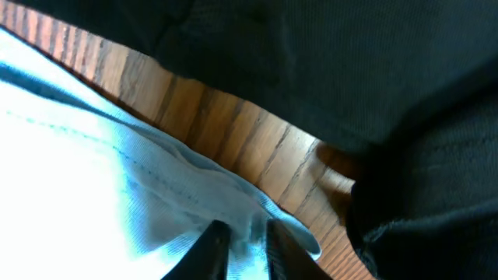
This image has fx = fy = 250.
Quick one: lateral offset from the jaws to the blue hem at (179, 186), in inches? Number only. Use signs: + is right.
-0.9

